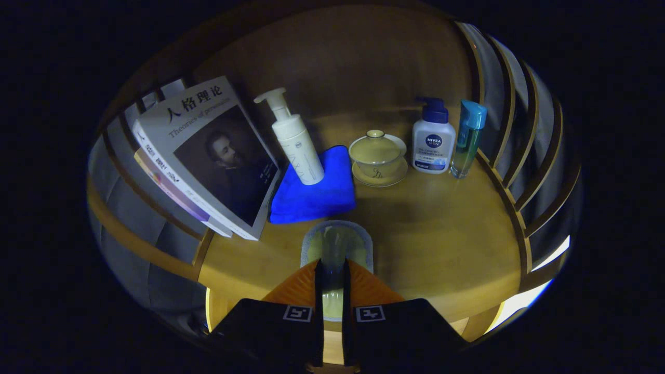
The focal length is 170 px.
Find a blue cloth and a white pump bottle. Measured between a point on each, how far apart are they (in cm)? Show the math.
Blue cloth: at (303, 203), depth ~ 25.2 cm
White pump bottle: at (294, 139), depth ~ 22.0 cm
Difference in the image plane ~ 10.3 cm
Depth difference = 25.2 - 22.0 = 3.2 cm
Straight-line distance = sqrt(difference in the image plane**2 + depth difference**2) = sqrt(10.3**2 + 3.2**2) = 10.8 cm
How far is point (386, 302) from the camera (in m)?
0.072
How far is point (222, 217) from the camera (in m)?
0.192
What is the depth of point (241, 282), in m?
0.200
